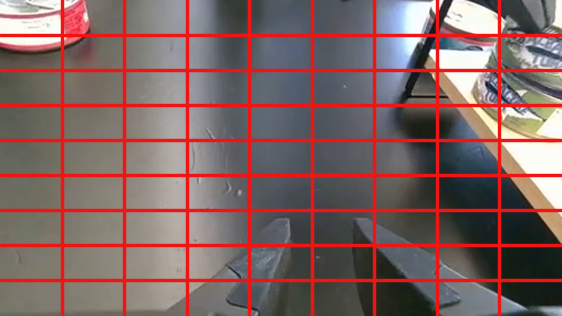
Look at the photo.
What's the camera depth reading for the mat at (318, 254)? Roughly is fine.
9 inches.
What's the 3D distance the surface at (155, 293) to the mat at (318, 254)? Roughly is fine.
4 inches.
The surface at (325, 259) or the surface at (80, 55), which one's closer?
The surface at (325, 259).
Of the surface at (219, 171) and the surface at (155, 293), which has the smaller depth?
The surface at (155, 293).
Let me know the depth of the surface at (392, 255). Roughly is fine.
3 inches.
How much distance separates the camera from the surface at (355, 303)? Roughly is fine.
8 inches.
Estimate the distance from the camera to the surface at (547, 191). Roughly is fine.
9 inches.
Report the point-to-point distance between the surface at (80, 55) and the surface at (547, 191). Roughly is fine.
14 inches.
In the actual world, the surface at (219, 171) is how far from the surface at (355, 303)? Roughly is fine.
5 inches.
